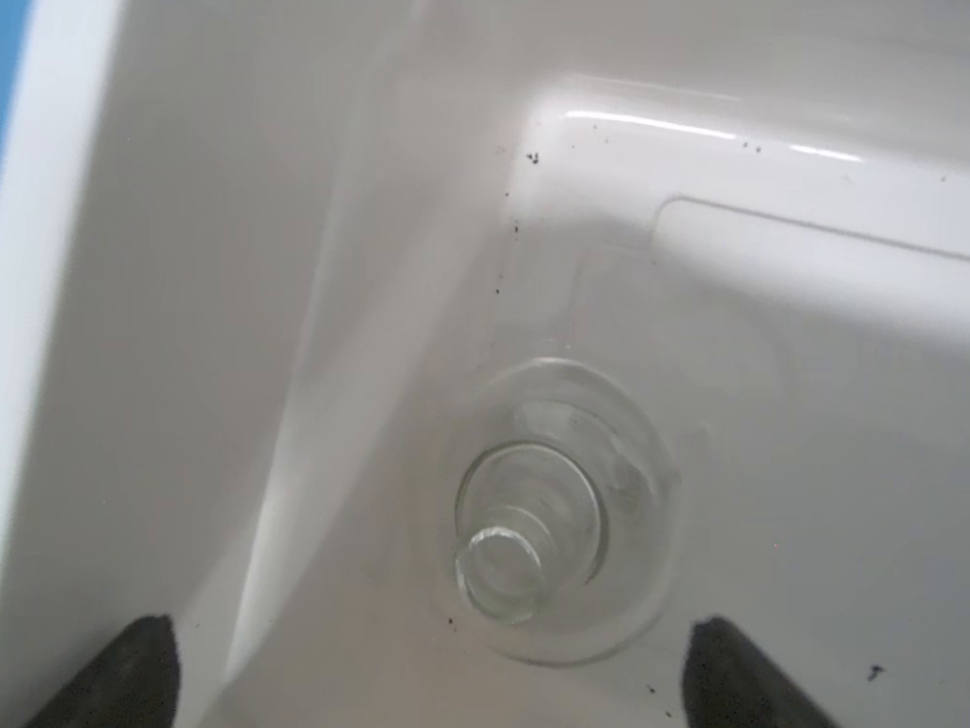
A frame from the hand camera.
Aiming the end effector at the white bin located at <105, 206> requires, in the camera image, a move up.
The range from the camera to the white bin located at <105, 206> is 3 inches.
